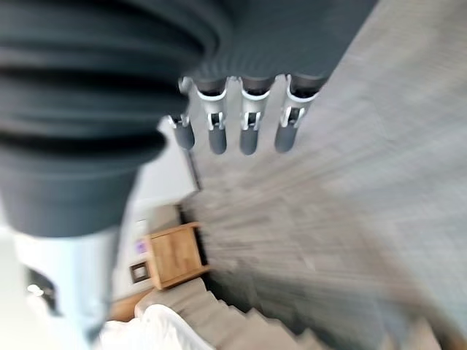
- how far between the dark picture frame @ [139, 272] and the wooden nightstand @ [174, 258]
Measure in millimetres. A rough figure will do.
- 370 millimeters
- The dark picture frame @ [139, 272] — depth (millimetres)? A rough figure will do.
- 1817 millimeters
